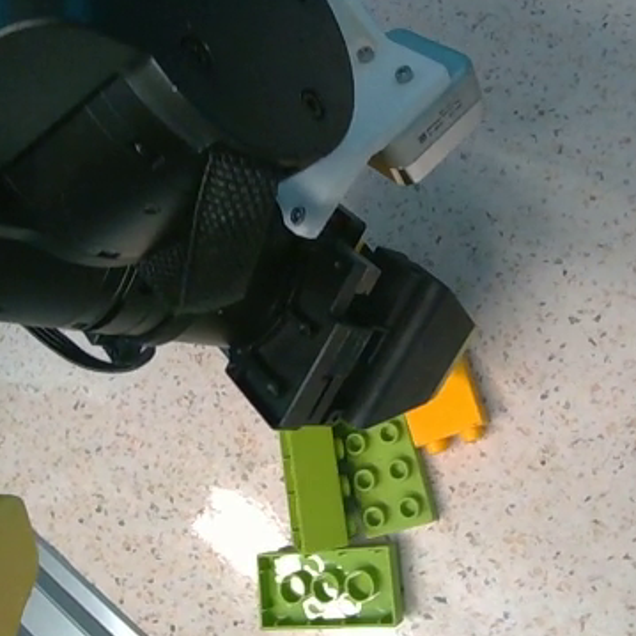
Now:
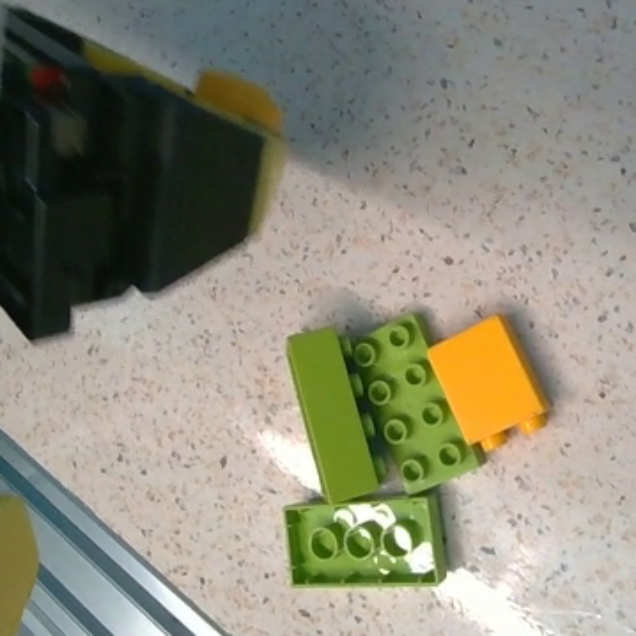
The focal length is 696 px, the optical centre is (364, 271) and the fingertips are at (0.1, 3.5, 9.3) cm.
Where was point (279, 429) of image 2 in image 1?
[255, 485]
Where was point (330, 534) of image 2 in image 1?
[298, 580]
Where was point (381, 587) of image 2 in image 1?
[344, 629]
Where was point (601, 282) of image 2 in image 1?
[544, 365]
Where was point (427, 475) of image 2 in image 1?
[387, 522]
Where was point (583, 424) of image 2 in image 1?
[526, 487]
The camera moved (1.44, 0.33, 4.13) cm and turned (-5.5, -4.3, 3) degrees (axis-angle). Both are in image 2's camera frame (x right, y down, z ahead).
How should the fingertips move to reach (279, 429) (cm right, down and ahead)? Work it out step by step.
Same point in image 1: (255, 485)
Lens distortion: small
With the camera's turn undone = (255, 485) rotated by (5.5, 4.3, -3) degrees = (319, 416)
Parallax in x = 319 - 279 = 40 px
Pixels from centre = 319 - 364 = -45 px
Depth = (focal length * move right - pixels from centre * move ahead) / parallax = (696 * 1.44 - (-45) * 4.13) / 40 = (1002.24 - (-185.85)) / 40 = 1188.09 / 40 = 29.7 cm
Right of the camera = (x - centre x) * depth / focal length = (279 - 364) * 29.7 / 696 = -3.6 cm
Down from the camera = (y - centre y) * depth / focal length = (429 - 271) * 29.7 / 696 = 6.7 cm
Offset = (right, down, depth) - fingertips = (-3.6, 6.7, 29.7) - (0.1, 3.5, 9.3) = (-3.7, 3.2, 20.4) cm
Would the fingertips close on that exact spot? no
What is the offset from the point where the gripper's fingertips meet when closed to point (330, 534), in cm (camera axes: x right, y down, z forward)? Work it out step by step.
Same point in image 1: (298, 580)
Lens distortion: small
With the camera's turn undone = (298, 580) rotated by (5.5, 4.3, -3) degrees = (366, 504)
Parallax in x = 366 - 330 = 36 px
Pixels from centre = 366 - 364 = 2 px
Depth = (focal length * move right - pixels from centre * move ahead) / parallax = (696 * 1.44 - 2 * 4.13) / 36 = (1002.24 - 8.26) / 36 = 993.98 / 36 = 27.6 cm
Right of the camera = (x - centre x) * depth / focal length = (330 - 364) * 27.6 / 696 = -1.3 cm
Down from the camera = (y - centre y) * depth / focal length = (534 - 271) * 27.6 / 696 = 10.4 cm
Offset = (right, down, depth) - fingertips = (-1.3, 10.4, 27.6) - (0.1, 3.5, 9.3) = (-1.4, 6.9, 18.3) cm
Would the fingertips close on that exact spot? no
